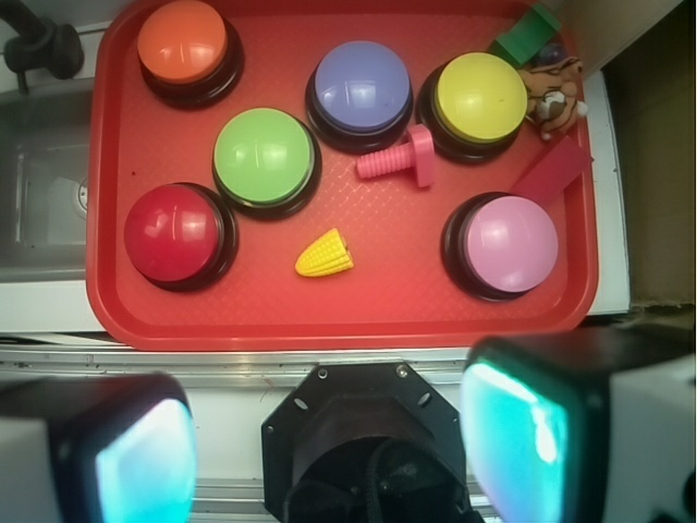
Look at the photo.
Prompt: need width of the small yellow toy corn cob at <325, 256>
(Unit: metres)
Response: Somewhere near 0.028 metres.

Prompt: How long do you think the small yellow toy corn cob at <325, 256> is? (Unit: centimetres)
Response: I'd say 4.2 centimetres.

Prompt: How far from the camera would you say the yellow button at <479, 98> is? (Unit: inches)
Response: The yellow button at <479, 98> sits about 10.3 inches away.

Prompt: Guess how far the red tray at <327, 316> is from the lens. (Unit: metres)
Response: That's 0.288 metres.

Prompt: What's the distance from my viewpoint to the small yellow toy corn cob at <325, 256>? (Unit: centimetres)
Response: Somewhere near 26.8 centimetres.

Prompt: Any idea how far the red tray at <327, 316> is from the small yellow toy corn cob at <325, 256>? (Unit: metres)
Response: About 0.051 metres.

